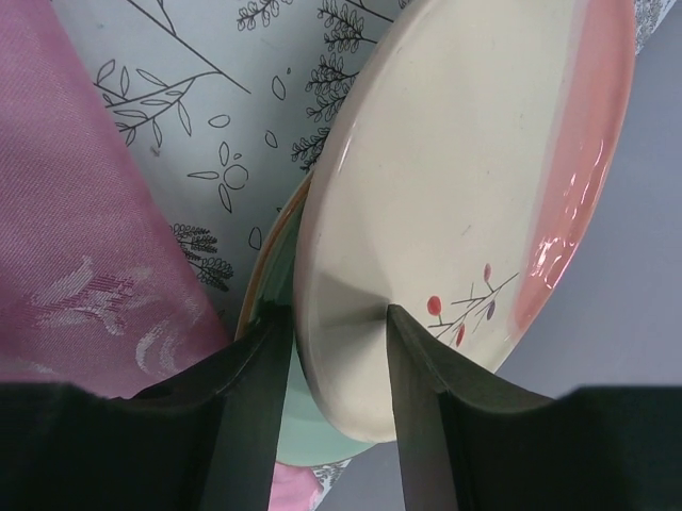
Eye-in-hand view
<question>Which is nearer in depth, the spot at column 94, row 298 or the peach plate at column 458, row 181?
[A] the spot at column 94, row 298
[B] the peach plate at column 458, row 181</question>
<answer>[A] the spot at column 94, row 298</answer>
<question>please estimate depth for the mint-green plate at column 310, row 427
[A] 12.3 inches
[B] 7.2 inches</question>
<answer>[B] 7.2 inches</answer>
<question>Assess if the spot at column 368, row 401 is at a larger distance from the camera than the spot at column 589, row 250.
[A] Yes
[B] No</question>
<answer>[B] No</answer>
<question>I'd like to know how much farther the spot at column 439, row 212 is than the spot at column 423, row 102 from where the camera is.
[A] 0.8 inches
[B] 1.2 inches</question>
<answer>[B] 1.2 inches</answer>
